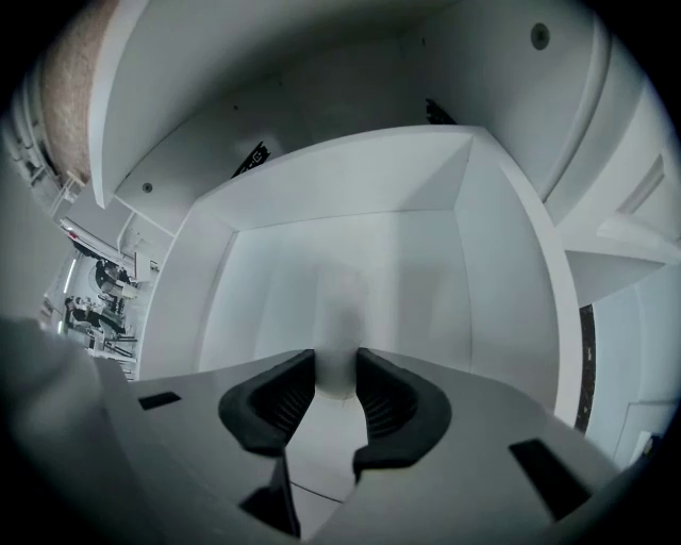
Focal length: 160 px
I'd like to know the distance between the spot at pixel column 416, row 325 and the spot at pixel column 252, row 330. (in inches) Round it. ~6 inches
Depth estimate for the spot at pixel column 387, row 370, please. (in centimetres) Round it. Somewhere near 7 centimetres.
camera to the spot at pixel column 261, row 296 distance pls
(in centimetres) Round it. That's 16 centimetres.
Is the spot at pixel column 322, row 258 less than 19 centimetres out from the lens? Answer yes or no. Yes.
